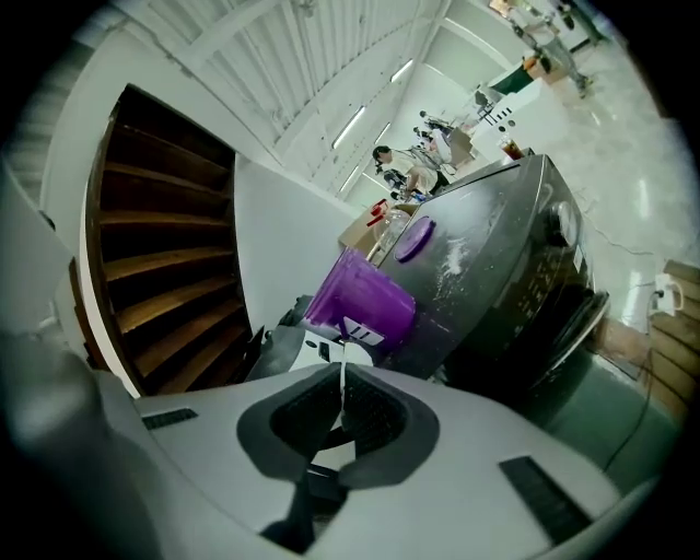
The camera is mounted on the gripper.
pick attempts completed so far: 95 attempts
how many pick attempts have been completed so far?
95 attempts have been completed so far.
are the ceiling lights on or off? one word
on
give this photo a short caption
gripper reaching toward a purple container
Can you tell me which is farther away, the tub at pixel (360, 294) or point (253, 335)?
point (253, 335)
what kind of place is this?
it's a big indoor workspace with white walls, a shiny floor and people in the background.
